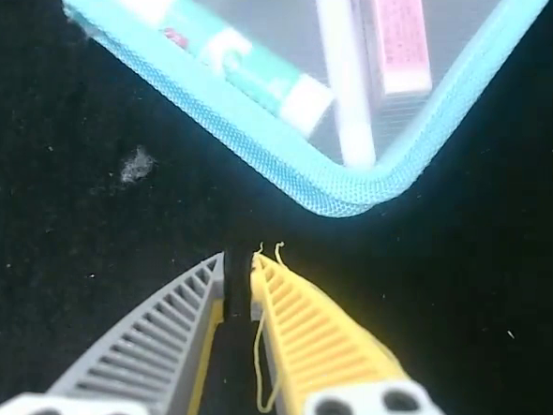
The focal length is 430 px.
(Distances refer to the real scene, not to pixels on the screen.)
d(point (469, 410), point (101, 75)): 175 millimetres
straight-line distance point (115, 119) to point (476, 203): 134 millimetres
camera range to point (132, 169): 153 millimetres
point (515, 100) depth estimate: 163 millimetres
point (115, 119) depth: 156 millimetres
3D distance between point (515, 100) and point (132, 169): 145 millimetres
point (476, 203) distance from viewpoint: 155 millimetres
depth at point (469, 410): 142 millimetres
